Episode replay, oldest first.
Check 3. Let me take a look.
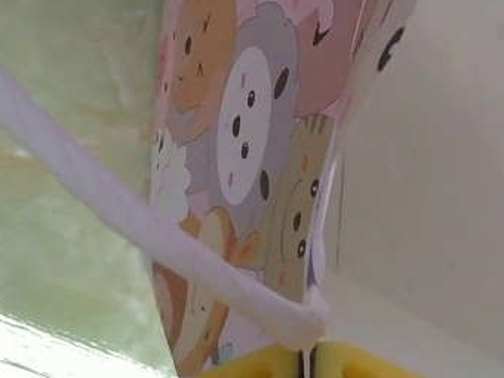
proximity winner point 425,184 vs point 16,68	Point 16,68.
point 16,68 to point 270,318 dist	25.3cm.
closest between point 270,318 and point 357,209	Point 270,318.
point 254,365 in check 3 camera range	8.4cm.
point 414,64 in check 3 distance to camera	35.7cm.
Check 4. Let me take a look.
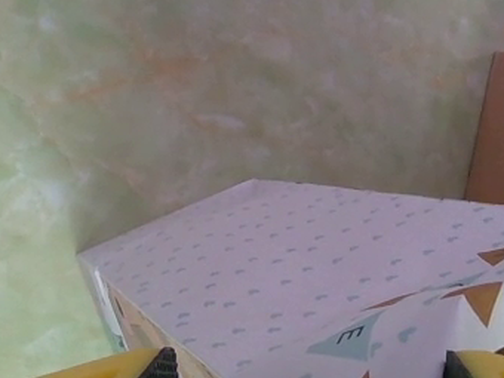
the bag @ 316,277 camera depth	18.7cm.
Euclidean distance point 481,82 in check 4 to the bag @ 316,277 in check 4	32.6cm.
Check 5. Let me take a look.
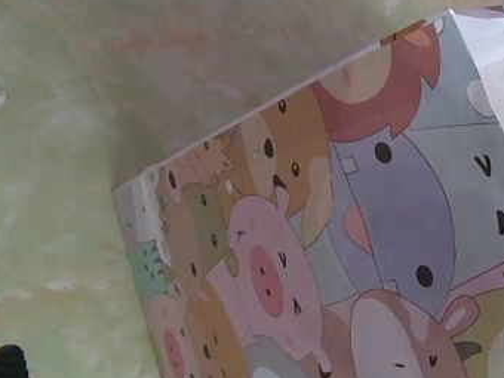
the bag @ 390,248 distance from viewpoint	16.8cm.
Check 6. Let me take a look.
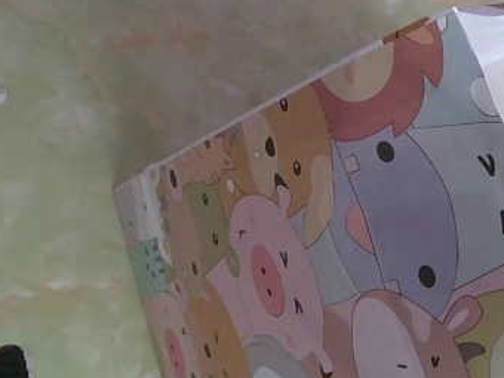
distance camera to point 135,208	33.4cm.
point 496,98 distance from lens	13.2cm.
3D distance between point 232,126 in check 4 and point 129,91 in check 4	6.4cm.
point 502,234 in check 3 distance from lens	38.3cm.
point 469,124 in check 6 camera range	13.9cm.
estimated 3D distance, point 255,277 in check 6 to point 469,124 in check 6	11.7cm.
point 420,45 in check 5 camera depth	14.2cm.
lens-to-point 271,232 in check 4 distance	24.8cm.
